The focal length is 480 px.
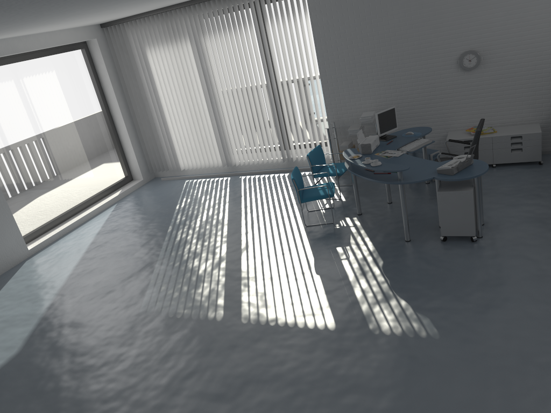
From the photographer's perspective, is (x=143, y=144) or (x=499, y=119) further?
(x=143, y=144)

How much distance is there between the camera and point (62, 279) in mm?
6519

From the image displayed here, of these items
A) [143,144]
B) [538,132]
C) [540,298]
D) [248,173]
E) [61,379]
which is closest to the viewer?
[540,298]

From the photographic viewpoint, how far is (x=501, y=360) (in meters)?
3.56

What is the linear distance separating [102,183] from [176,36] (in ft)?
10.5

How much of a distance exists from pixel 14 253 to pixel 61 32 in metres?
3.86

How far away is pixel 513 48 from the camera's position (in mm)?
6623

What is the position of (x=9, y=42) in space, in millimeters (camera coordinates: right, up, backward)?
(-4104, 2532, -7375)

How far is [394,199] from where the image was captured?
6.66 meters

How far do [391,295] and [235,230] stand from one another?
282cm

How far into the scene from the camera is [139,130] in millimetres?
9852

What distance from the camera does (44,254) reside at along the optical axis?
7.52m

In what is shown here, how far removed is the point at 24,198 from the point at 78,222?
977 mm

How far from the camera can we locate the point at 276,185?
8219mm

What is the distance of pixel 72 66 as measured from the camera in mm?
8868

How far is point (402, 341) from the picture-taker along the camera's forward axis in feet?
13.0

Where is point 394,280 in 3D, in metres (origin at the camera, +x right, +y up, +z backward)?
(1.20, -0.75, -4.82)

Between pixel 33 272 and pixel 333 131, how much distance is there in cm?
519

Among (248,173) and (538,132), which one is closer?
(538,132)

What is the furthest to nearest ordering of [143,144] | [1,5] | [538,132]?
[143,144] > [538,132] > [1,5]

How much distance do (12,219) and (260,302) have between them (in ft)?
15.1

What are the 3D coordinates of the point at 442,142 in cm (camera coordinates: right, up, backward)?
(263, 101, -754)
